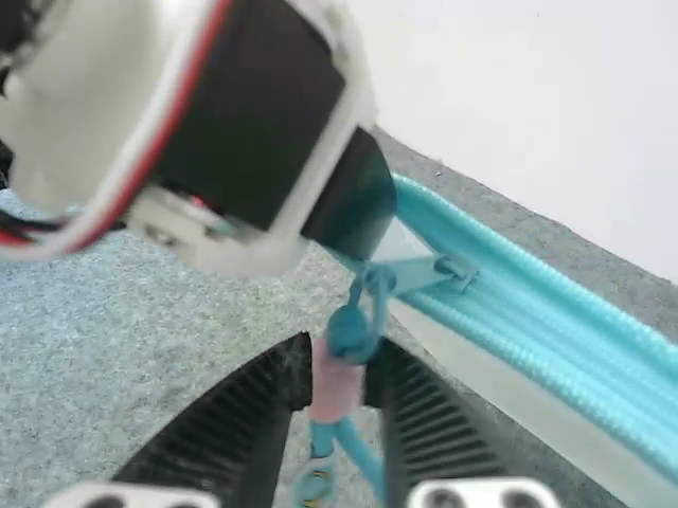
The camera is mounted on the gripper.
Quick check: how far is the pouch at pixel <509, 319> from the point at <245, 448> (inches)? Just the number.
3.3
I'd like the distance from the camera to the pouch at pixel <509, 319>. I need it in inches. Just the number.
5.4
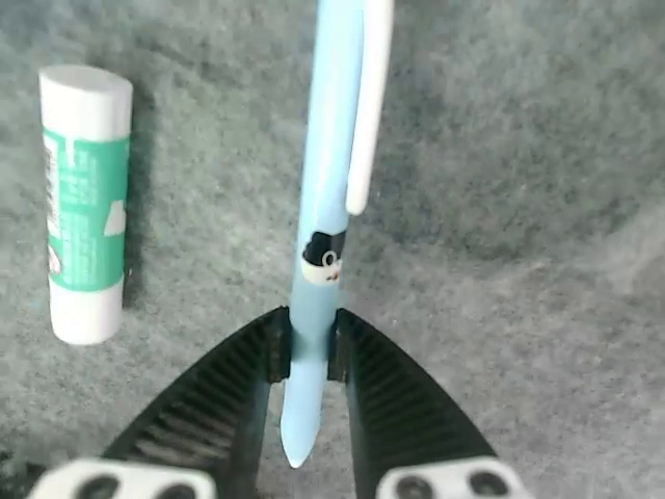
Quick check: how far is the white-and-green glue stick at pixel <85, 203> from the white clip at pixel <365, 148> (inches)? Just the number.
3.2
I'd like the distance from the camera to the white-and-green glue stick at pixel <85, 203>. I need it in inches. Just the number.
5.2
